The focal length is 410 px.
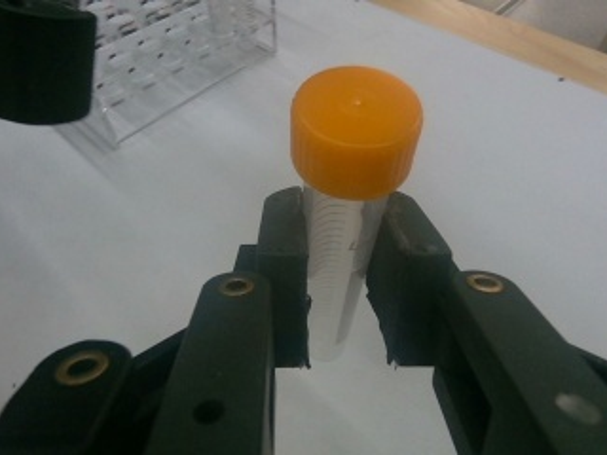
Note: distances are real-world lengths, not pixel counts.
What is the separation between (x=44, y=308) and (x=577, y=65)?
0.454 meters

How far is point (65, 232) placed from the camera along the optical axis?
0.784 ft

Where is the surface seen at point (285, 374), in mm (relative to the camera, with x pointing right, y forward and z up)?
(-8, 192, -68)

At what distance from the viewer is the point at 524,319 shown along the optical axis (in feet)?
0.210

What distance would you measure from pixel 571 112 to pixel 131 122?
0.317 meters

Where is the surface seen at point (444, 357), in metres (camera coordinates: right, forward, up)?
(0.026, 0.077, -0.024)

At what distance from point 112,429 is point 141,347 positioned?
0.160m

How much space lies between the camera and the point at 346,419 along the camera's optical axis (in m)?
0.180

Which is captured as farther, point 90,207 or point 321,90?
point 90,207

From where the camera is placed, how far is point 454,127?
11.40 inches

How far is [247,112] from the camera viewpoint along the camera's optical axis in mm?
300

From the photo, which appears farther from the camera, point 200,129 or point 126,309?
point 200,129

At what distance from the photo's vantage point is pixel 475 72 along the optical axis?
1.075 ft

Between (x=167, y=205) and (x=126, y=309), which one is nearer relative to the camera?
(x=126, y=309)

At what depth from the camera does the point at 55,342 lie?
0.659ft

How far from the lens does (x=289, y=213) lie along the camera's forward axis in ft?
0.257

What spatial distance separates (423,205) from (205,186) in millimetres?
135
